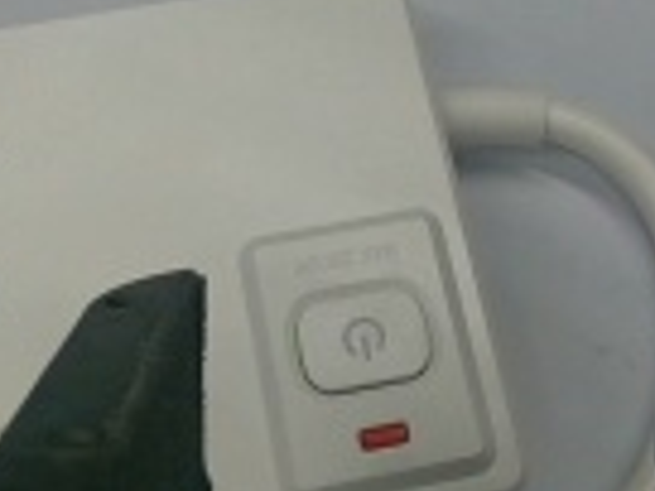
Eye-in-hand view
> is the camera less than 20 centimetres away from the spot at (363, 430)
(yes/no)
Yes.
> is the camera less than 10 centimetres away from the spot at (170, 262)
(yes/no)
No.
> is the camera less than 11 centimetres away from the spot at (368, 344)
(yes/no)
No.
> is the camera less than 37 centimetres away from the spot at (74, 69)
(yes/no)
Yes.
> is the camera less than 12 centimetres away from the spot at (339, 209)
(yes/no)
No.
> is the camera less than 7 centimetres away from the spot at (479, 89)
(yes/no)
No.
